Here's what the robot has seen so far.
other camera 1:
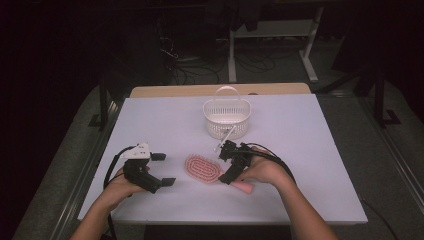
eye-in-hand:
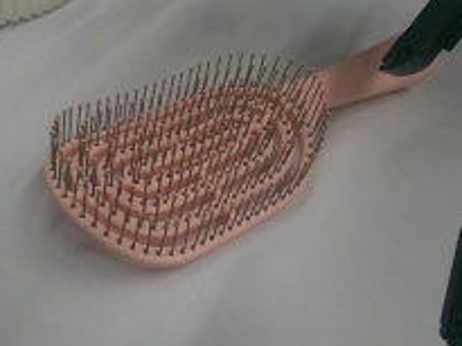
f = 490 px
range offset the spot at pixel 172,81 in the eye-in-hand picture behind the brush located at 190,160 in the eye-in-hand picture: 0.052 m.
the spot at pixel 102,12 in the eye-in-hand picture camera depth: 0.282 m.
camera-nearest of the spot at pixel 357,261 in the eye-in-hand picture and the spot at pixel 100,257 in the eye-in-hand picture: The spot at pixel 100,257 in the eye-in-hand picture.
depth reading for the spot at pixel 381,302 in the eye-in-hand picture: 0.194 m.
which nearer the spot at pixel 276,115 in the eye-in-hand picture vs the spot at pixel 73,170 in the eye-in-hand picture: The spot at pixel 73,170 in the eye-in-hand picture.
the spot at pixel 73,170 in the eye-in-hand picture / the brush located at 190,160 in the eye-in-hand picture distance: 0.048 m.
